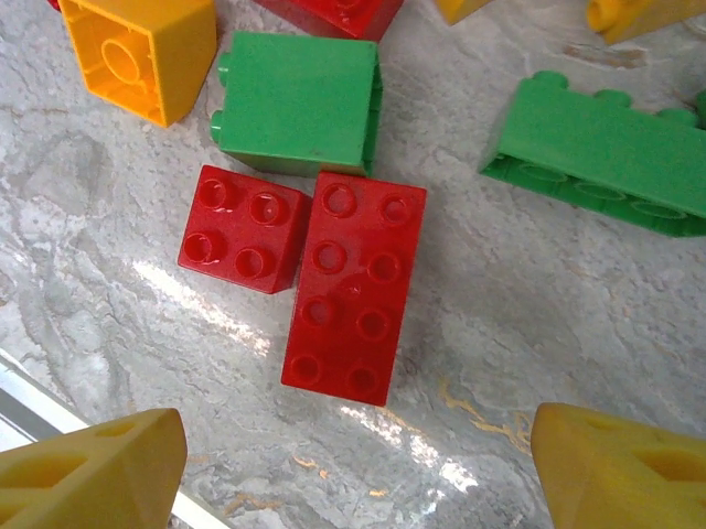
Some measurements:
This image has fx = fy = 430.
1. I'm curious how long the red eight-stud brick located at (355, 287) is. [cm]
6.2 cm
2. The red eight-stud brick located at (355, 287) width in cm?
3.1 cm
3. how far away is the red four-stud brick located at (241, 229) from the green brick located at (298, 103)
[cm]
4.0 cm
